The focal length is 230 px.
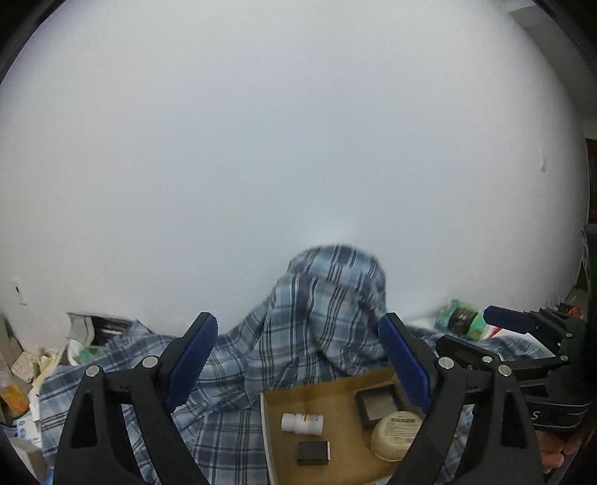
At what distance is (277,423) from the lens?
0.28 m

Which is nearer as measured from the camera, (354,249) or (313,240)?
(354,249)

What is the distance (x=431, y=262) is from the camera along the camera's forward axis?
499 millimetres

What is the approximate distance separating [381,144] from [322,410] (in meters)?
0.49

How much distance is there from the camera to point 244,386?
29.1 cm

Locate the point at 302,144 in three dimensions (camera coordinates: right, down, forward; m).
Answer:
(0.007, -0.190, 0.377)

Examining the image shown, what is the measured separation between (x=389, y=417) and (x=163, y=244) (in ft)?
1.52

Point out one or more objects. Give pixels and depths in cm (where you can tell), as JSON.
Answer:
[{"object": "small black block", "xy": [313, 451]}, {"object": "open cardboard box", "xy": [335, 390], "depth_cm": 32.2}, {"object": "round cream tin", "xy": [396, 434], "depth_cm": 20.0}, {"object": "white pill bottle", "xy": [301, 424], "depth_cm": 25.2}, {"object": "plaid cloth", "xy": [320, 298], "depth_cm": 30.0}, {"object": "black square frame case", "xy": [379, 404], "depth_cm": 28.4}]

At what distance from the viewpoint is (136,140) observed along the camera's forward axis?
311 millimetres

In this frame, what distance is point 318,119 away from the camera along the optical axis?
1.206ft

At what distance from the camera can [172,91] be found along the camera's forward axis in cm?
30.0

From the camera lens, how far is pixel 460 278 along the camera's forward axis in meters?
0.54

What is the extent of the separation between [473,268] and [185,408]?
2.559 ft

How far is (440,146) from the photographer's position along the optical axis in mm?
421

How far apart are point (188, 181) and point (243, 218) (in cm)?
12.1

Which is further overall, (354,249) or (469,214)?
(469,214)

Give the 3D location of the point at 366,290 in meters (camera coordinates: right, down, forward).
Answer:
(0.095, 0.055, 0.309)

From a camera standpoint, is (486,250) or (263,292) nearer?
(263,292)
